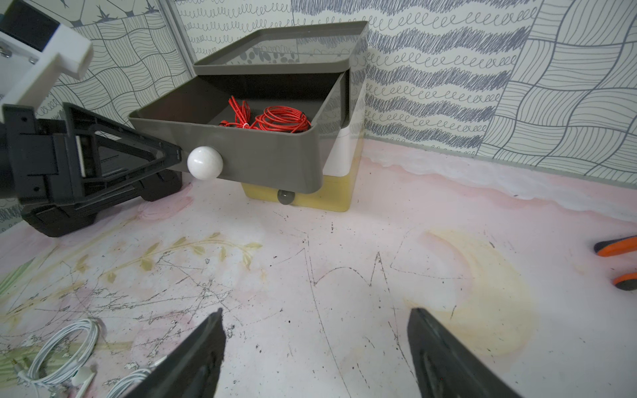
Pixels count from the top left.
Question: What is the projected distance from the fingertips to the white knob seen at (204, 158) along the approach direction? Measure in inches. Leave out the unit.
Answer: 4.4

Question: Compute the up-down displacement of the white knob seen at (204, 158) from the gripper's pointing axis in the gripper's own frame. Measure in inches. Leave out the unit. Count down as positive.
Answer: -1.2

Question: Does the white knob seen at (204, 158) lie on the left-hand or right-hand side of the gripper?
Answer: left

